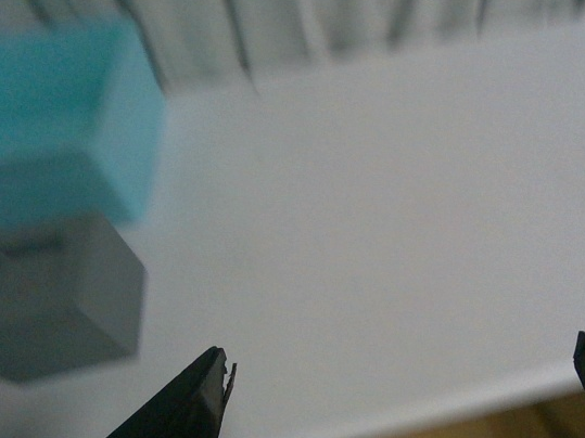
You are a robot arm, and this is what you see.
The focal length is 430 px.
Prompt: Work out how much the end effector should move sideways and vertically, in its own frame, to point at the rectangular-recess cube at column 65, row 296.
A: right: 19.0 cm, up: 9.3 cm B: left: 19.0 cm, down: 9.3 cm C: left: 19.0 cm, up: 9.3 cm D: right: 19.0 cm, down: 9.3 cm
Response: B

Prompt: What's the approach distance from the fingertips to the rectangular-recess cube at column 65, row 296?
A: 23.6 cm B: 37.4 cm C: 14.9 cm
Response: C

